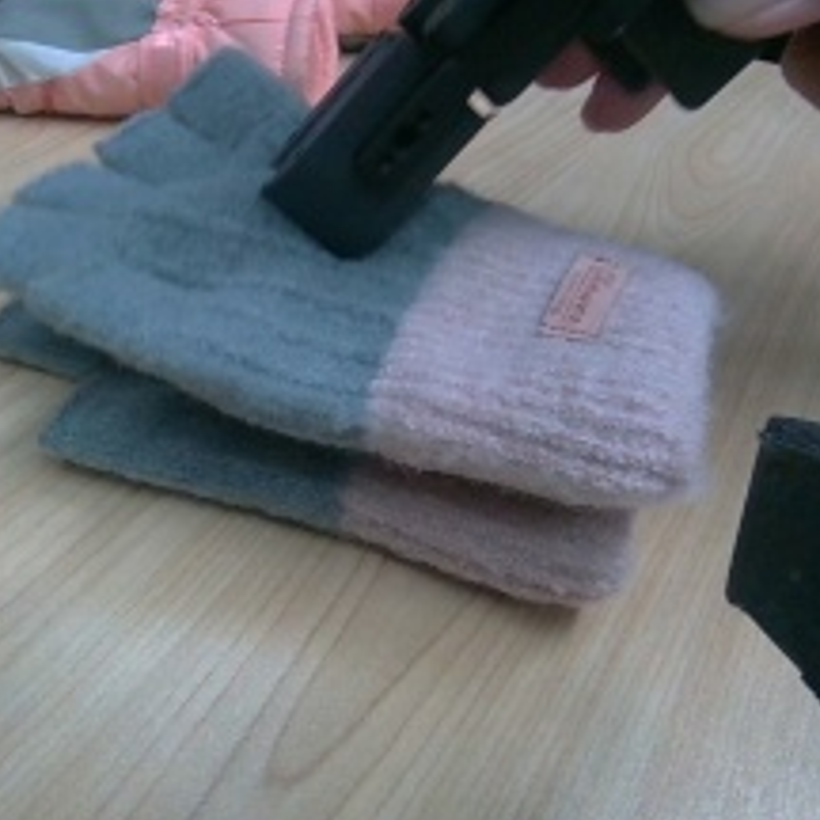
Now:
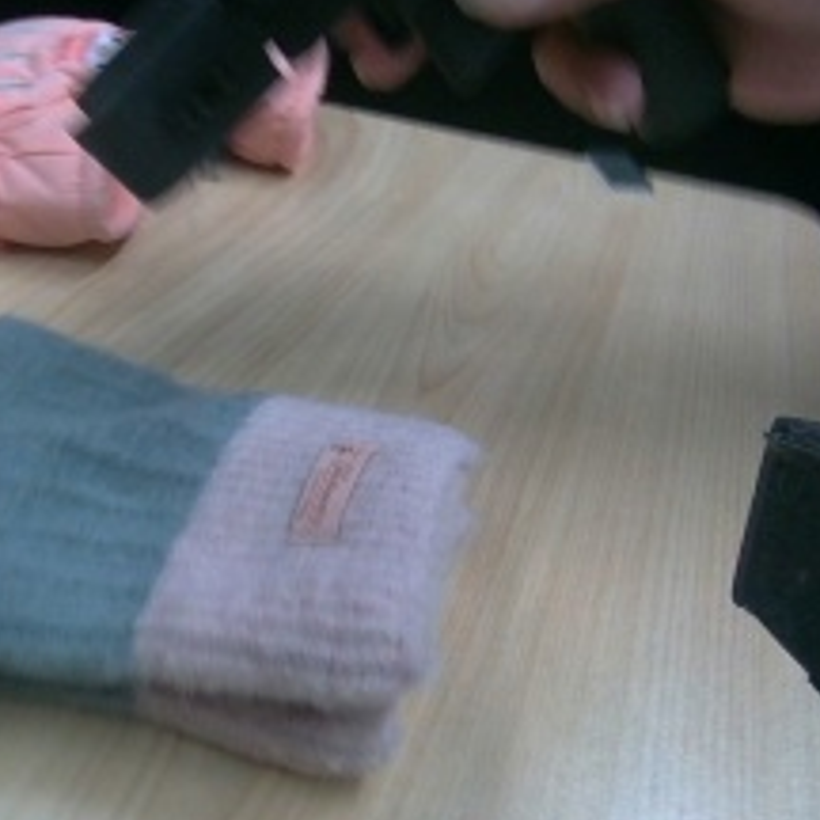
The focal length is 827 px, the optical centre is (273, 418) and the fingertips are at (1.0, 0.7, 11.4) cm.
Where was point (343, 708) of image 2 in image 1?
[594, 503]
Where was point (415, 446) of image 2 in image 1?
[676, 274]
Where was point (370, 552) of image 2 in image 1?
[639, 356]
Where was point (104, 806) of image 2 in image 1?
[300, 624]
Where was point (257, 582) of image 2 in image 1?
[507, 364]
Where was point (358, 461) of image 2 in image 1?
[619, 272]
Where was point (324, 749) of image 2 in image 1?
[549, 570]
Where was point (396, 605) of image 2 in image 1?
[673, 408]
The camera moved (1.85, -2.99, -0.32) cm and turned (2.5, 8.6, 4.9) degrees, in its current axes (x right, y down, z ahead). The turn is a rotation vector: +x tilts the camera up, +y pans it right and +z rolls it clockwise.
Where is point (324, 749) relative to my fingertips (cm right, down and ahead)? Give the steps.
Match in image 1: (549, 570)
Lens distortion: small
With the camera's turn undone = (549, 570) rotated by (-2.5, -8.6, -4.9) degrees = (431, 583)
Disparity in y = 583 - 749 = -166 px
Pixels from centre = 583 - 418 = 165 px
Depth = (focal length * move down - pixels from centre * move ahead) / disparity = (827 * (-2.99) - 165 * (-0.32)) / (-166) = (-2472.73 - (-52.8)) / (-166) = -2419.93 / (-166) = 14.6 cm
Right of the camera = (x - centre x) * depth / focal length = (324 - 273) * 14.6 / 827 = 0.9 cm
Down from the camera = (y - centre y) * depth / focal length = (749 - 418) * 14.6 / 827 = 5.8 cm
From the fingertips = (right, down, depth) - fingertips = (0.9, 5.8, 14.6) - (1.0, 0.7, 11.4) = (-0.1, 5.1, 3.2) cm
Between the fingers? no
